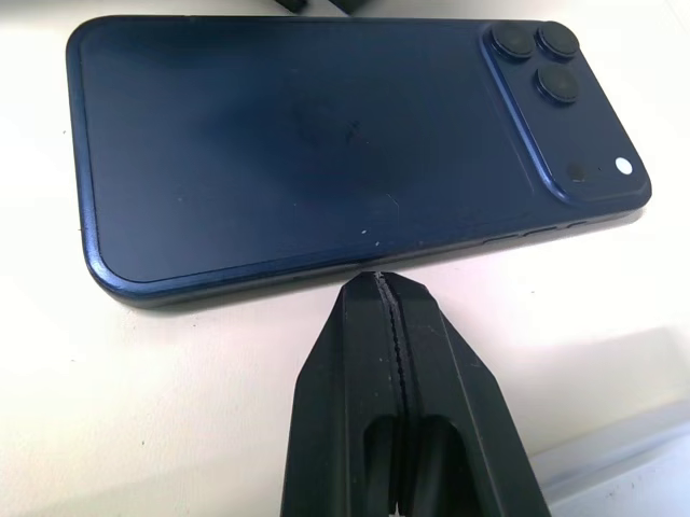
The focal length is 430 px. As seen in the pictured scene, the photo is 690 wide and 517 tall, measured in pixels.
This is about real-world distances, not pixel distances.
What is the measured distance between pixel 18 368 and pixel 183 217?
0.149 ft

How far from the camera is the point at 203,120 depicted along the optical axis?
9.7 centimetres

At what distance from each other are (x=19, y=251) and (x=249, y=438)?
0.065m

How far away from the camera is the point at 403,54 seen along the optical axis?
12.1 centimetres

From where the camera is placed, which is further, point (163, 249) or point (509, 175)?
point (509, 175)

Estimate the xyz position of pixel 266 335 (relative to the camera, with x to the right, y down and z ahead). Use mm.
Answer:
(-16, 17, 94)

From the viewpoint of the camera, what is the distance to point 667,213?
0.144m

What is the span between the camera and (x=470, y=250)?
0.115 metres

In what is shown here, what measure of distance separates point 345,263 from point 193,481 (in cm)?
5.4

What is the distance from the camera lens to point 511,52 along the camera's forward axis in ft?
0.422

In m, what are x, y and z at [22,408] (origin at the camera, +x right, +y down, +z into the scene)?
(-0.063, 0.030, 0.082)

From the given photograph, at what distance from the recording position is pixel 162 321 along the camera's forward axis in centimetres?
9.1

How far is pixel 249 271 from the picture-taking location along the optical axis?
0.088 m

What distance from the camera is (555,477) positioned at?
95 millimetres

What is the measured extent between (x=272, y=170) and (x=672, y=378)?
125 millimetres

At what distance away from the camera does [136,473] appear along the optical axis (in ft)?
0.269

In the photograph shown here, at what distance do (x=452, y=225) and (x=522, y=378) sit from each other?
0.043 m

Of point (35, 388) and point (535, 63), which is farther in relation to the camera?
point (535, 63)

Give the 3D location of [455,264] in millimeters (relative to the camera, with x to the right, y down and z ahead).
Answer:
(31, 2, 112)

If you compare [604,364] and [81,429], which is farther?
[604,364]
